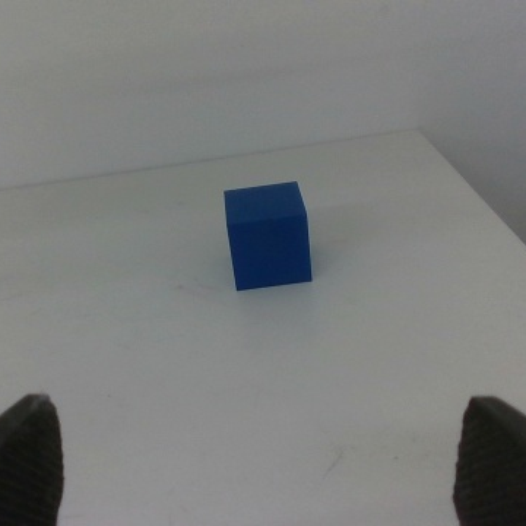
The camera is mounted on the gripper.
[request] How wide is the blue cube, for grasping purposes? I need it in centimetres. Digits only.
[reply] 5.0
